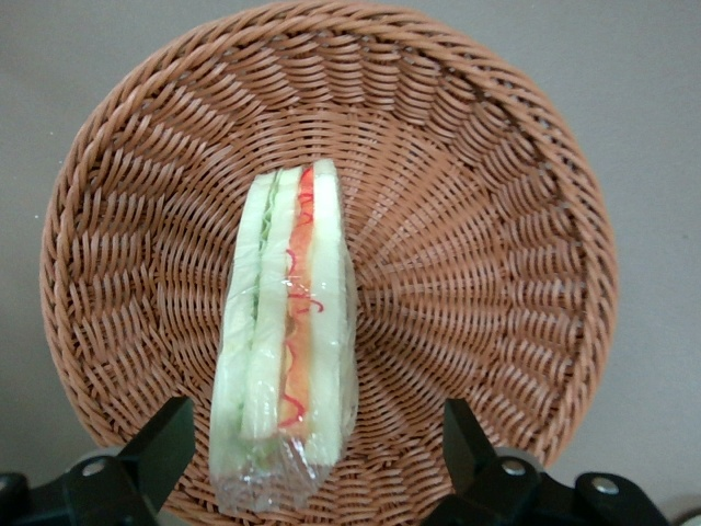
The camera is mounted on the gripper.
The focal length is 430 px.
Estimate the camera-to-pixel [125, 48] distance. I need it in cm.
Roughly 24.8 centimeters.

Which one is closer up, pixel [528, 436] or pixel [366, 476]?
Pixel [528, 436].

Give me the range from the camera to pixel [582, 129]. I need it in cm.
Roughly 25.0 centimeters.

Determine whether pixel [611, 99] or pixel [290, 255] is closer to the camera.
Pixel [290, 255].

